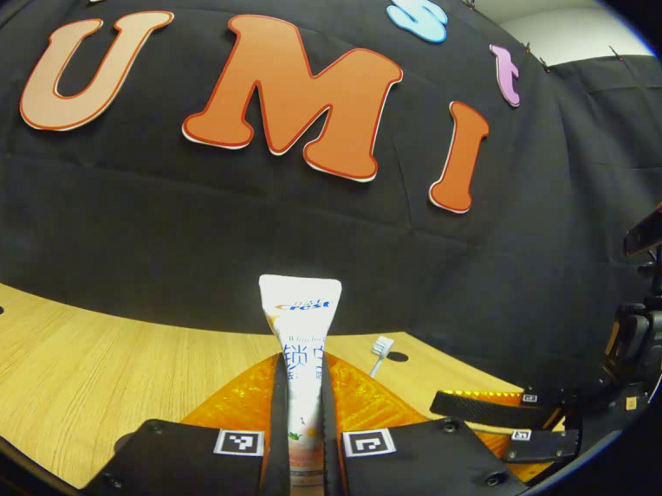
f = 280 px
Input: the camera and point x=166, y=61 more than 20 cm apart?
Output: Yes.
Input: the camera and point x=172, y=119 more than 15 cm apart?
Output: Yes.
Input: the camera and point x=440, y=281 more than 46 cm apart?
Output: Yes.
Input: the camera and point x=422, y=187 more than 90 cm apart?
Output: No.
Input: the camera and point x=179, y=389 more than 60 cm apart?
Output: No.
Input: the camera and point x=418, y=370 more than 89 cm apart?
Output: No.
